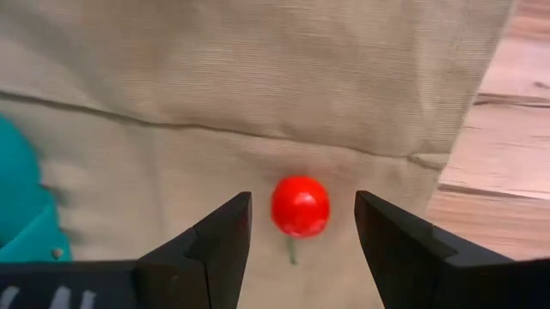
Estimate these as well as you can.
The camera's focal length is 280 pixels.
Aligning with the tan cloth located at [180, 99]. Lateral correction? Vertical correction?
[A] left: 4.9 cm; up: 3.7 cm
[B] left: 4.9 cm; down: 3.7 cm
[C] right: 4.9 cm; up: 3.7 cm
[D] right: 4.9 cm; down: 3.7 cm
[A]
How far ahead along the tool axis is the tan cloth located at [180, 99] from the TCP? Report lengths in centimeters.
1.4 cm
distance left right from fingers to the small red berry located at [301, 205]? Report lengths in centimeters.
left: 0.2 cm
